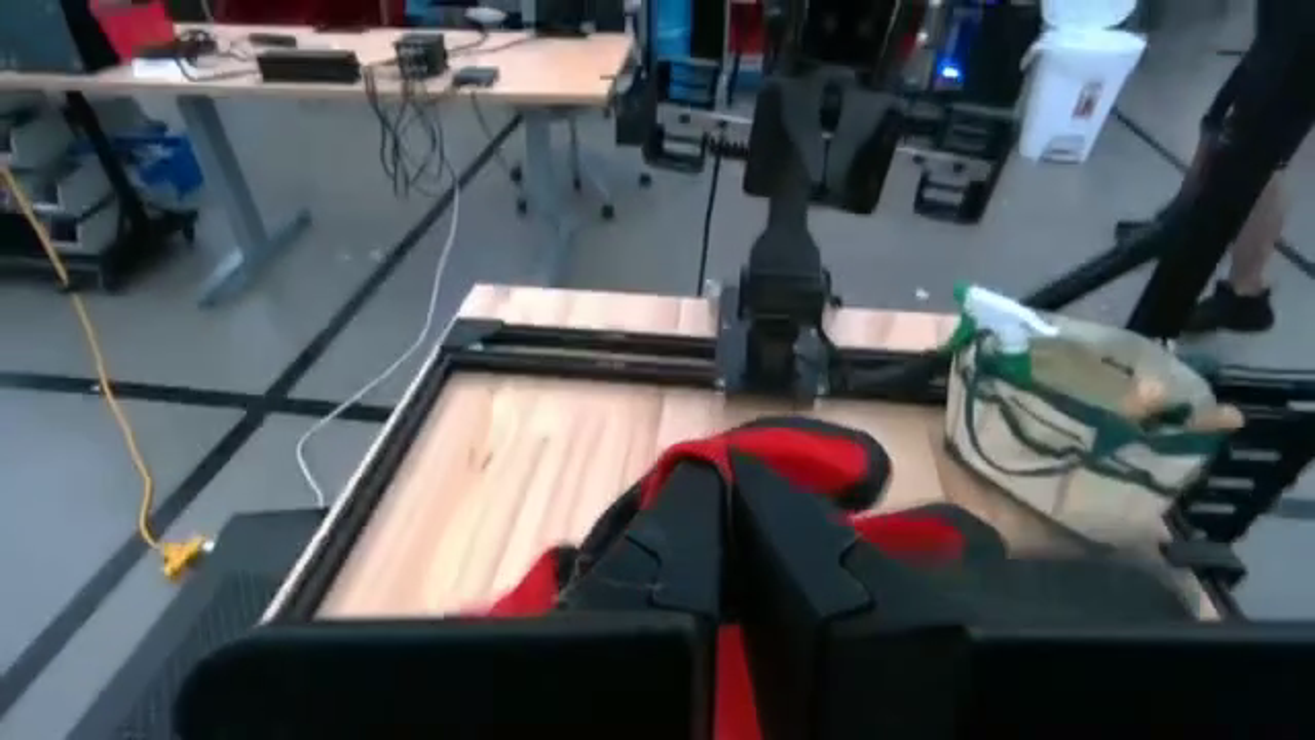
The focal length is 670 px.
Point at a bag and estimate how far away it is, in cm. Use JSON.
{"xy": [1098, 465], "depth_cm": 51.6}
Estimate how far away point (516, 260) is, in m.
2.66
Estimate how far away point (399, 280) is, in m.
2.55
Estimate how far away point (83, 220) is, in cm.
233.3
